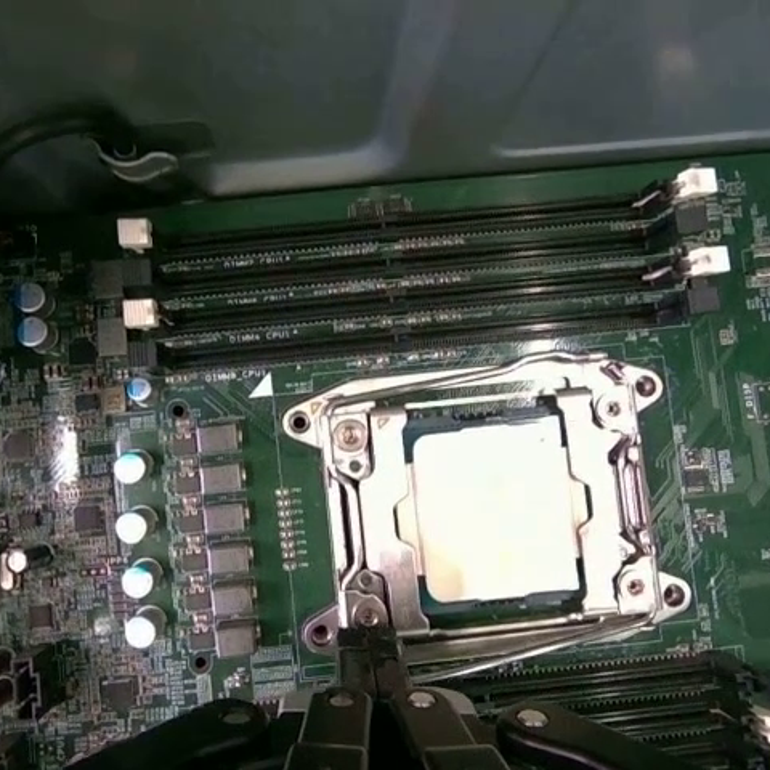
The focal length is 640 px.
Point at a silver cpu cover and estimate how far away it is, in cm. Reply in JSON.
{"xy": [485, 485], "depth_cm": 16.1}
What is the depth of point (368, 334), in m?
0.171
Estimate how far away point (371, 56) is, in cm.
12.4
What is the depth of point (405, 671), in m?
0.127
